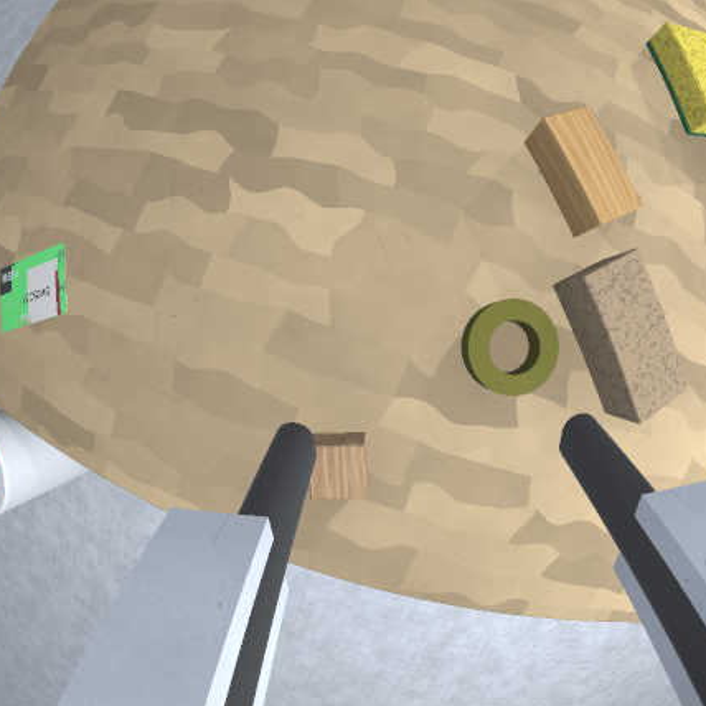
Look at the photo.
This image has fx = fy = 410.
[INFO] side offset from the gripper to the sponge near (700,83): right 9.2 inches
[INFO] tool tip to the cube near (338,465) along axis: 3.0 inches
[INFO] sideways move to the block near (581,170): right 3.9 inches
[INFO] the sponge near (700,83) along-axis offset from the fingertips: 6.6 inches
